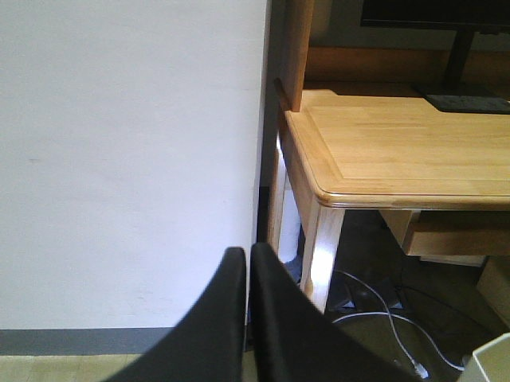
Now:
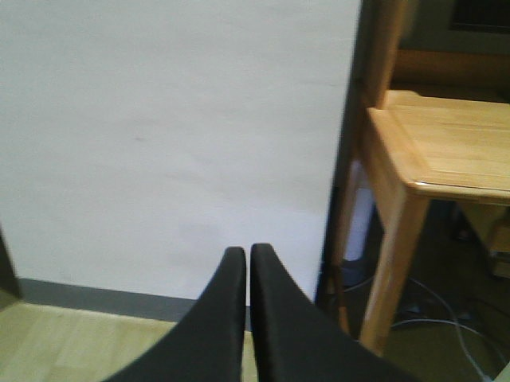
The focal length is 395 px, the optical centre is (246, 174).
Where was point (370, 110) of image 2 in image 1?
[287, 113]
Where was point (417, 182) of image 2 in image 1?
[328, 193]
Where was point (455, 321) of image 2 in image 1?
[387, 311]
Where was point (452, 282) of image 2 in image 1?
[383, 271]
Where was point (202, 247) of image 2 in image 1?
[123, 269]
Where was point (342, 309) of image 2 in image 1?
hidden
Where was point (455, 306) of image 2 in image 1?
[387, 296]
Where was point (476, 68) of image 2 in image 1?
[390, 64]
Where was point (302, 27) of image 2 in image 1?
[207, 27]
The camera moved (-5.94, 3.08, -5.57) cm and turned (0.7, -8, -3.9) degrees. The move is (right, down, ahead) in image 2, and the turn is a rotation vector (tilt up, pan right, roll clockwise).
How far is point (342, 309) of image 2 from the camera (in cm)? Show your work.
Same point in image 1: hidden, so can't triangulate
Estimated depth: about 113.2 cm
